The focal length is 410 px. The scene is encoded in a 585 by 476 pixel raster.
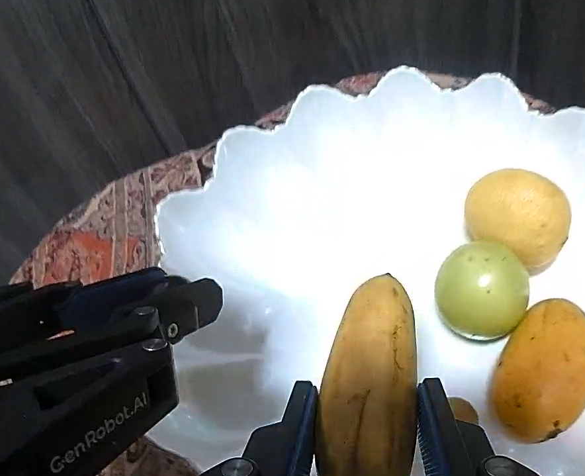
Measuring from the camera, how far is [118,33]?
0.336 meters

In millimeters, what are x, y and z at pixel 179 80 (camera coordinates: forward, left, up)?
(391, 122, 163)

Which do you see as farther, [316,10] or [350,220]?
[316,10]

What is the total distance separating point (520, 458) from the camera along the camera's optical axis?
0.140 m

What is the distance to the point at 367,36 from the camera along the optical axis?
39.7 centimetres

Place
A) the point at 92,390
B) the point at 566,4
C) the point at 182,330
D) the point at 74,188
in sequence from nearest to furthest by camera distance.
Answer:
the point at 92,390 < the point at 182,330 < the point at 566,4 < the point at 74,188

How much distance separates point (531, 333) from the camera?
15.5 centimetres

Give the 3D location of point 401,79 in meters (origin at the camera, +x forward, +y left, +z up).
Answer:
(0.254, -0.069, 0.108)

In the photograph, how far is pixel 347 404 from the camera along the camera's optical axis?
0.340ft

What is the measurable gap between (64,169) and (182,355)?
34.1cm

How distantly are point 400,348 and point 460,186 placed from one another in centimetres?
16.9

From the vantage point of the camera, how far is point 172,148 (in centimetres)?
44.7

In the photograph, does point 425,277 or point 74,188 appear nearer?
point 425,277

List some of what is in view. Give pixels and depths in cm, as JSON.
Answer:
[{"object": "yellow banana", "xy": [366, 391], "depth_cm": 10.4}, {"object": "orange mango", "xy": [548, 367], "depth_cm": 13.8}, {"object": "round yellow fruit", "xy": [517, 218], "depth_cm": 18.0}, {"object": "green round fruit", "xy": [483, 289], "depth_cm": 16.8}, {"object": "white scalloped bowl", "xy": [227, 172], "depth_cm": 25.5}]

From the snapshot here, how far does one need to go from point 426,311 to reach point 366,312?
0.352ft

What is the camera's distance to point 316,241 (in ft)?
0.848

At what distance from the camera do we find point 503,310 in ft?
0.543

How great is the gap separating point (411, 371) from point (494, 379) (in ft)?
0.253
